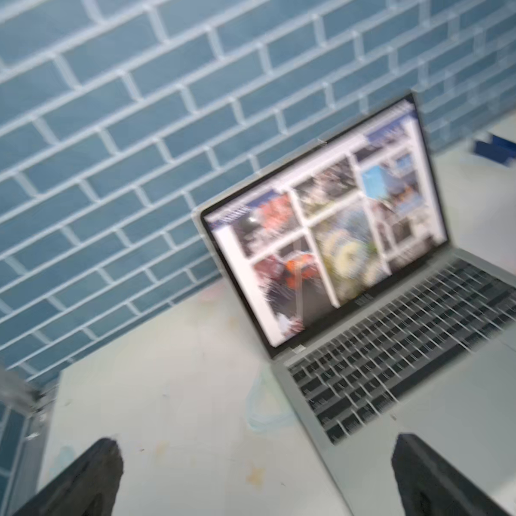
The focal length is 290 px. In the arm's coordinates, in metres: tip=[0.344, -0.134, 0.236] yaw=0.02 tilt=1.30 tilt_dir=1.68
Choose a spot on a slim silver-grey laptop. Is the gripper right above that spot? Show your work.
Slim silver-grey laptop: at (408, 337)
Going straight down, the gripper lands: below the image
Offset right in the image: about 0.111 m
Offset up in the image: about 0.170 m
Image right, in the arm's axes = (cos(yaw), sin(yaw)) = (cos(0.02), sin(0.02)) = (1.000, 0.020)
Image up, in the arm's axes = (-sin(yaw), cos(yaw)) = (-0.020, 1.000)
Move = offset right * image right + offset up * image up = 0.111 * (1.000, 0.020) + 0.170 * (-0.020, 1.000) = (0.108, 0.172) m
Goal = tip + move = (0.344, -0.134) + (0.108, 0.172) = (0.452, 0.038) m
Distance to move = sqrt(0.108^2 + 0.172^2) = 0.203 m
Lined up (within 0.02 m)? 0.203 >= 0.02, so no
